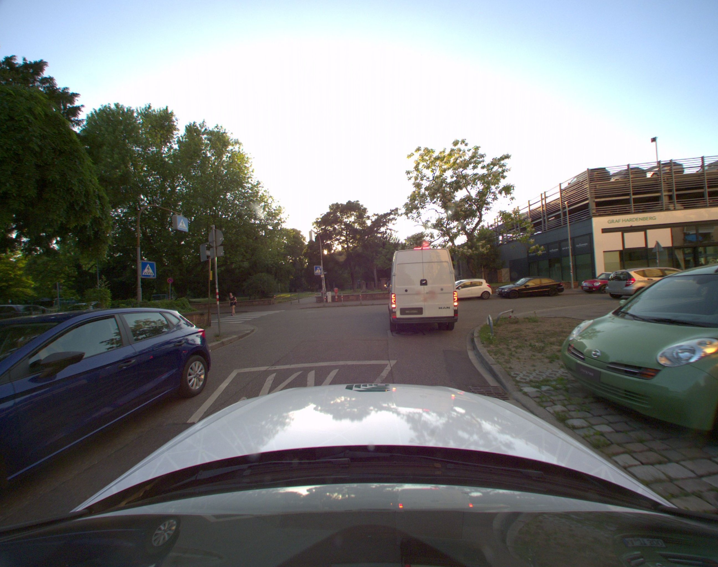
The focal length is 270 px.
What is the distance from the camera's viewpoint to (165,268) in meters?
24.7

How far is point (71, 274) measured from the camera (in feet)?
111

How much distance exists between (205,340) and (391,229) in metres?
58.0

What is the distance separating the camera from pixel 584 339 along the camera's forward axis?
10.9ft

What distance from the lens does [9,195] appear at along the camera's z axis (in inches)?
191

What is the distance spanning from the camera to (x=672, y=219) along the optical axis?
21.1 metres

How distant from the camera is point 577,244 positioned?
77.8 ft

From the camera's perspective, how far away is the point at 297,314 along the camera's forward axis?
53.2 feet

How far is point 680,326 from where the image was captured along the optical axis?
2.74 metres

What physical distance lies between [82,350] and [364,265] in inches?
1481

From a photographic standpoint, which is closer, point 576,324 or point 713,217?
point 576,324

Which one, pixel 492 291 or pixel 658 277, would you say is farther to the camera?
pixel 492 291

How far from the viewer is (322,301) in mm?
24827

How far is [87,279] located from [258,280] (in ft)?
68.6

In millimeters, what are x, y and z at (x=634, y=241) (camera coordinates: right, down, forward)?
(21669, -3228, 21500)

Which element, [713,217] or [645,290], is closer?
[645,290]

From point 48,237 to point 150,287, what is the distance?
2565 centimetres

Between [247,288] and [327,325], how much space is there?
20133 mm

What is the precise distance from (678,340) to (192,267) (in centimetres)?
3780

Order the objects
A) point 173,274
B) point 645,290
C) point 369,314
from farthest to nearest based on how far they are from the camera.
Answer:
point 173,274, point 369,314, point 645,290

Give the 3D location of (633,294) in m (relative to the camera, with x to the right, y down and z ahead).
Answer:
(3.73, 0.17, 3.72)

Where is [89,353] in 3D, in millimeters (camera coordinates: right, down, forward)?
(-2509, 643, 2451)

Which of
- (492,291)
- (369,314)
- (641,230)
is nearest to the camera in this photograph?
(369,314)
